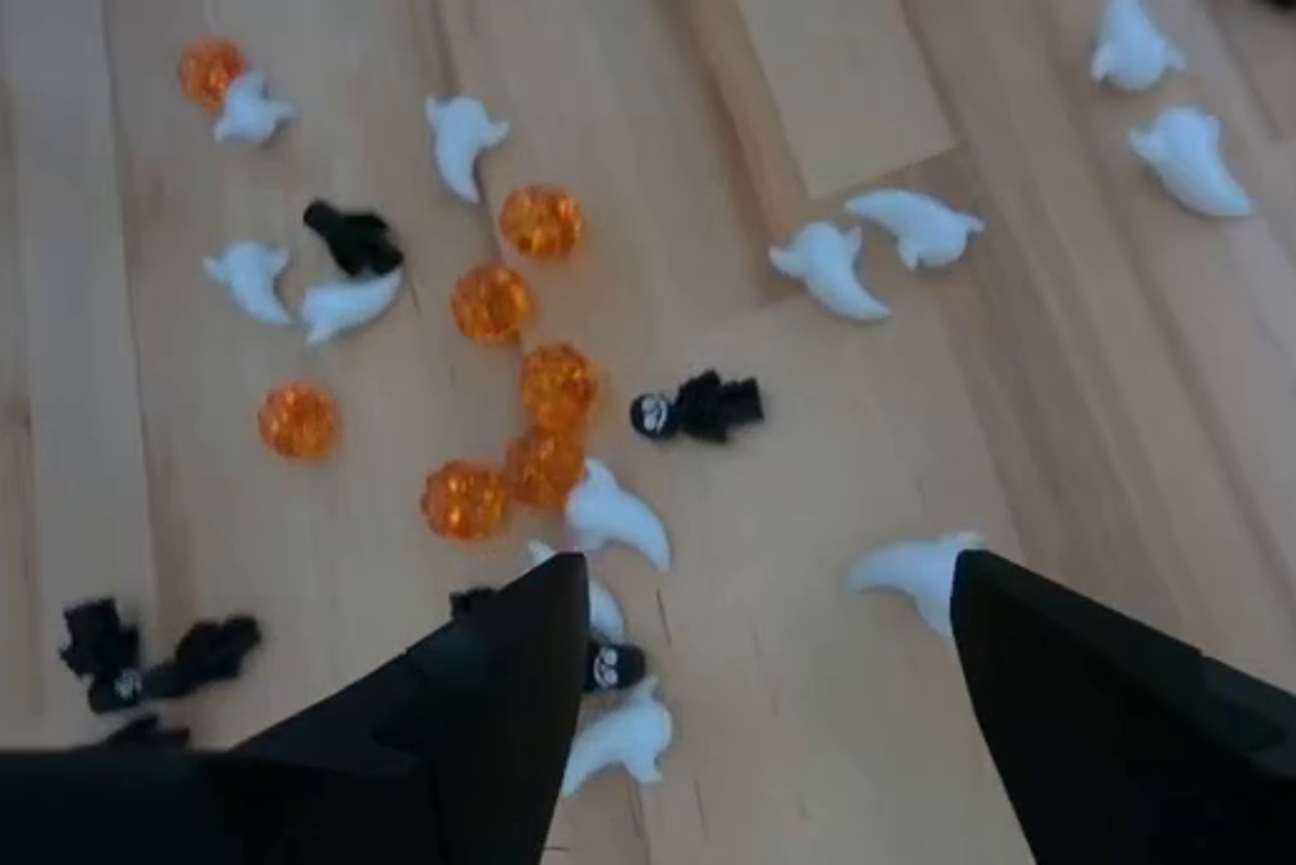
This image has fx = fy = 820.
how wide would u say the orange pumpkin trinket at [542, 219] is 2.3 centimeters
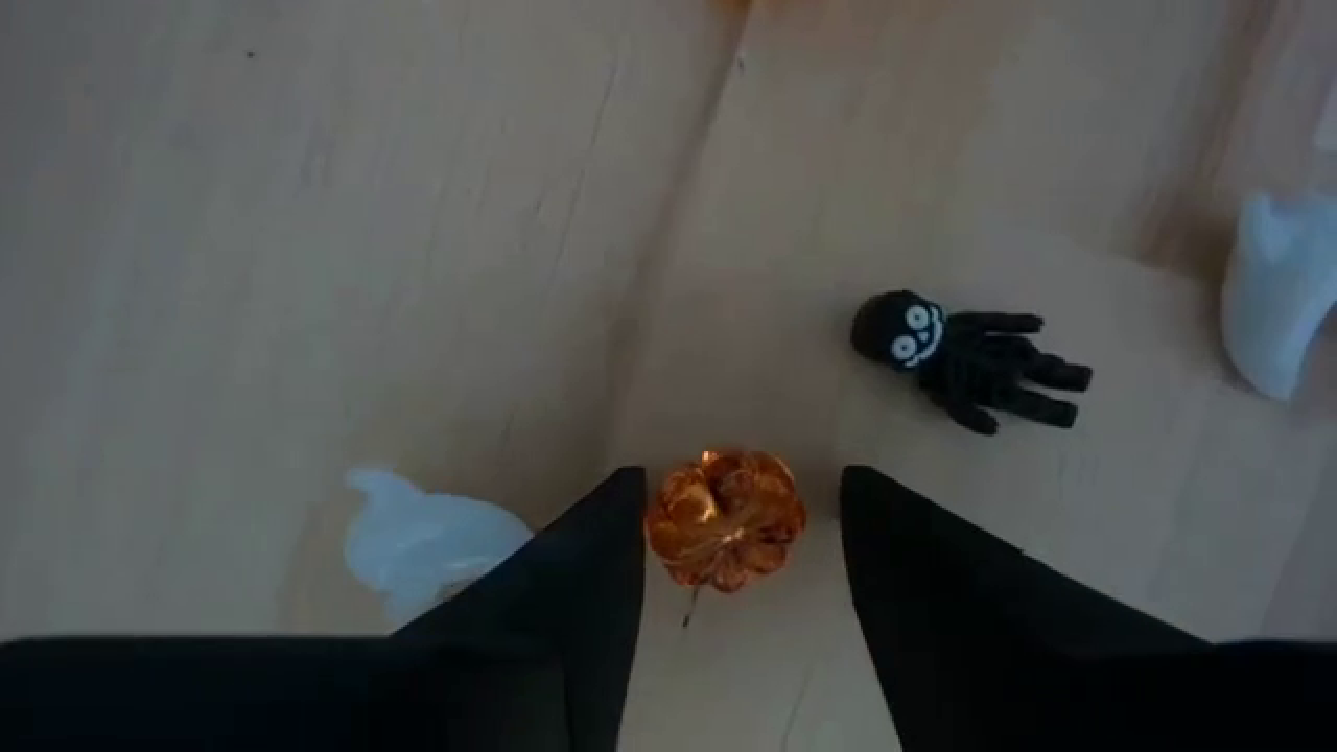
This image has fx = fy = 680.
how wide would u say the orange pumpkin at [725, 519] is 2.2 centimeters
